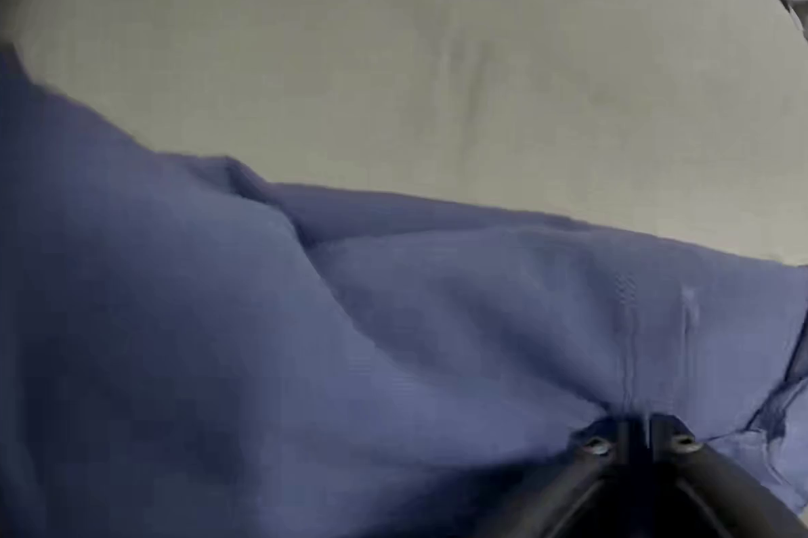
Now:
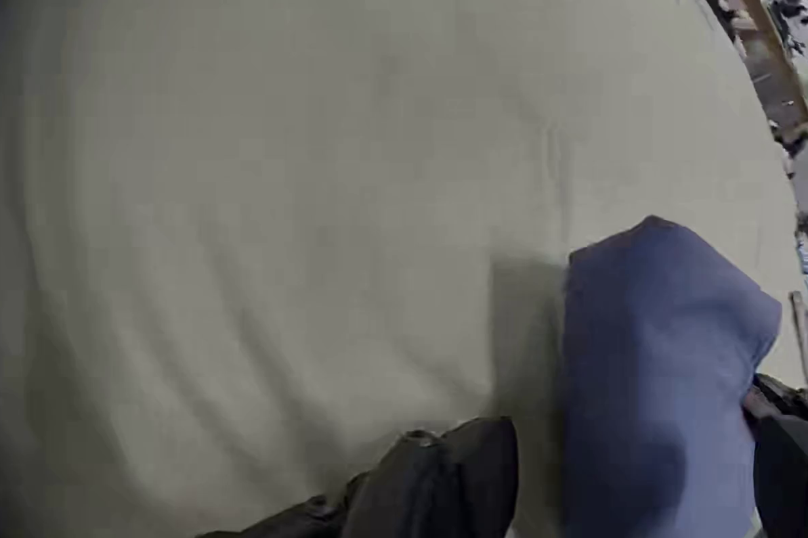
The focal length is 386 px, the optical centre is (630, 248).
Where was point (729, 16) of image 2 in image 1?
out of view
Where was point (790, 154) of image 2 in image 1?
out of view
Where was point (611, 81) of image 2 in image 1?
[610, 0]
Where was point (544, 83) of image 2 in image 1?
out of view
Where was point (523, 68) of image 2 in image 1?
out of view
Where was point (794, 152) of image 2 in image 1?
out of view
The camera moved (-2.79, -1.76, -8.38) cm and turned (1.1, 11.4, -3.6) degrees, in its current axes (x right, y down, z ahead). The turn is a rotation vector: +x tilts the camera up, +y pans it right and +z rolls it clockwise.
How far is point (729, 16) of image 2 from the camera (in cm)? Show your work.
In image 1: out of view, so can't triangulate
Estimated depth ≈ 392.2 cm
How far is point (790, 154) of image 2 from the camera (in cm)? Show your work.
In image 1: out of view, so can't triangulate
Estimated depth ≈ 412.6 cm
